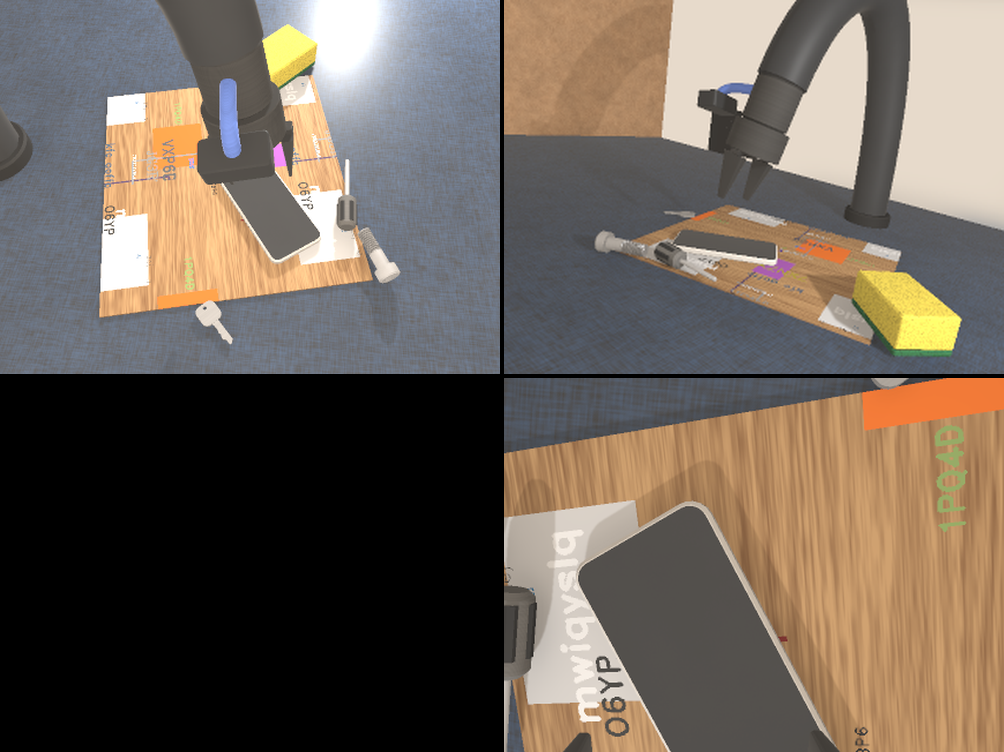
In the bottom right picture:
Estimate how much forward motion is left before the fingertips draw even with the phone. 6.3cm more.
Where does the screwdriver sit, left or right, with respect to the gripper? That's left.
remaining TCP advance to the screwdriver? About 6.7cm, forward only.
How far laterally do the gripper fingers have to travel to be aligned with the phone? 0.2cm right, roughly.
